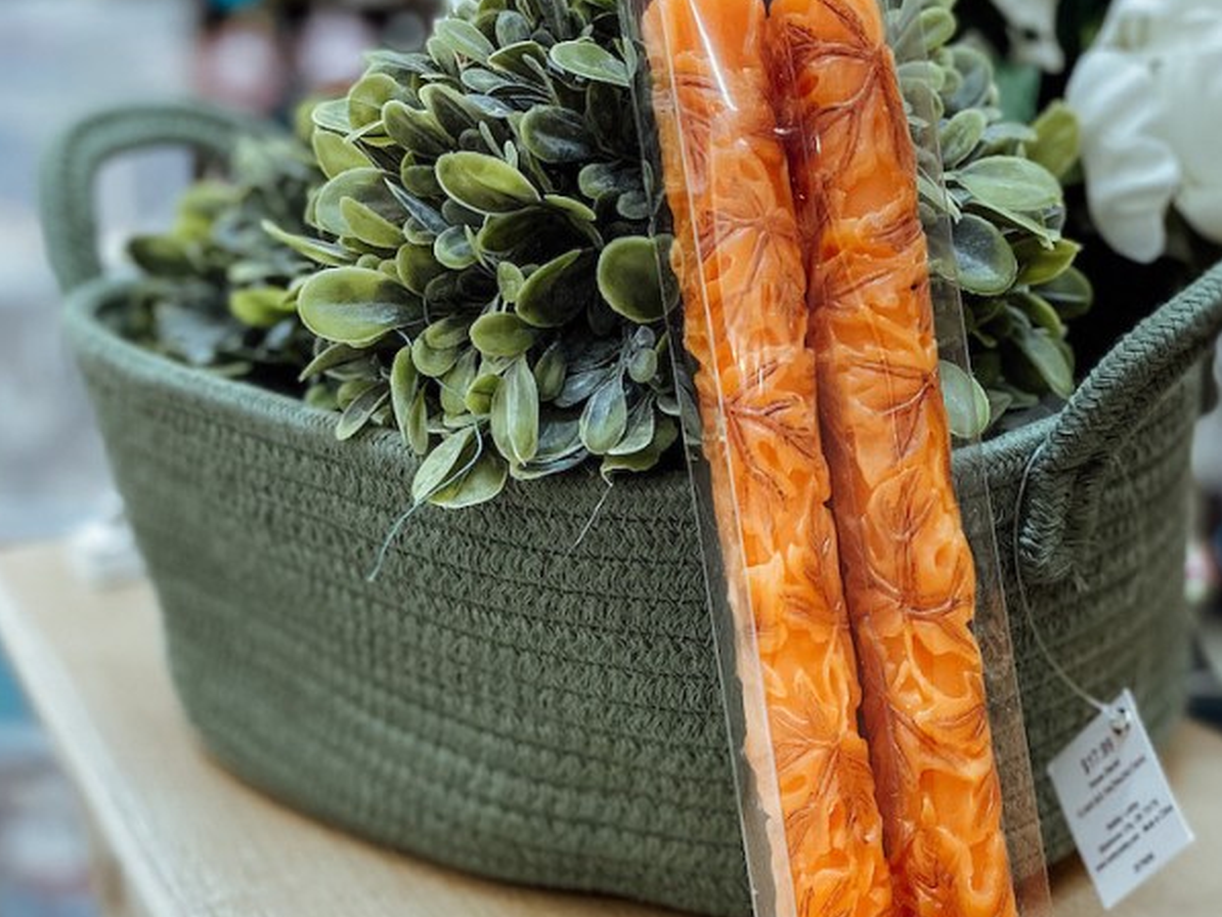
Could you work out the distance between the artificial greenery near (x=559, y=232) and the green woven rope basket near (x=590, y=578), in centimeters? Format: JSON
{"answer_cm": 7.0}
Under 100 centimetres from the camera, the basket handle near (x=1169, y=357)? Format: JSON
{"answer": true}
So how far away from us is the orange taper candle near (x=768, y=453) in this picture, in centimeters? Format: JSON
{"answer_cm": 43.7}
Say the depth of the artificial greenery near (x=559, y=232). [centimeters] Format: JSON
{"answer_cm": 47.2}
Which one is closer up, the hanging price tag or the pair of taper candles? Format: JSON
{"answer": "pair of taper candles"}
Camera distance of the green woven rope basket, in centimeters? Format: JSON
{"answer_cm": 48.5}
